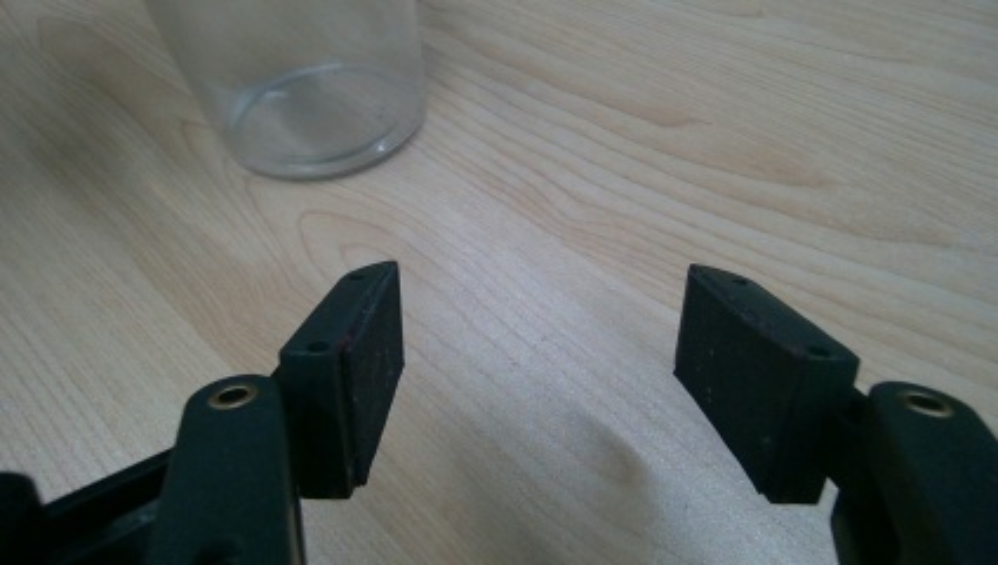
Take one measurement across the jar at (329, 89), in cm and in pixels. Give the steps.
Actual size: about 7.2 cm
Endpoints: (194, 89), (424, 89)
Apparent size = 424 - 194 = 230 px
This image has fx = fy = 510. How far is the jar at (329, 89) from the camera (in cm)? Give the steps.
Distance = focal length * actual size / apparent size = 510 * 7.2 / 230 = 16.0 cm
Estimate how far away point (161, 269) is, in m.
0.15
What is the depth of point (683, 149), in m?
0.18
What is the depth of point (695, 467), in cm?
11.7
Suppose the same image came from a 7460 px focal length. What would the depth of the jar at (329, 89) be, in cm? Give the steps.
Distance = focal length * actual size / apparent size = 7460 * 7.2 / 230 = 233.5 cm
